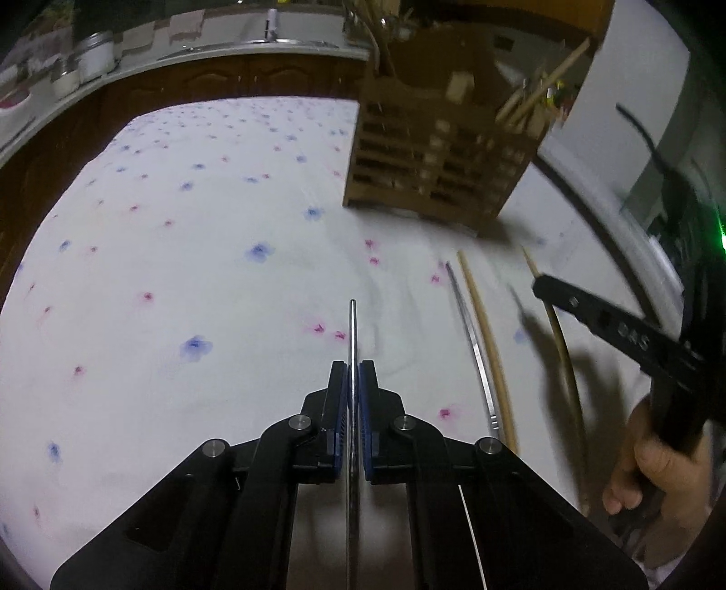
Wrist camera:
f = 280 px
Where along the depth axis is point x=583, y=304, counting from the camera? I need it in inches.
4.5 in or so.
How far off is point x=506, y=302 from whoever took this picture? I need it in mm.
Roughly 201 mm.
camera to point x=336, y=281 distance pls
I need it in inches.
7.2 in, roughly.
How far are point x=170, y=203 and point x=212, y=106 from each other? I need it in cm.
It comes to 29.6 cm.
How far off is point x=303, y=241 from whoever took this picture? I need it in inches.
Point x=303, y=241 sits about 7.8 in away.
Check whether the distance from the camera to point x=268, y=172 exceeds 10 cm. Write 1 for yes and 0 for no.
1
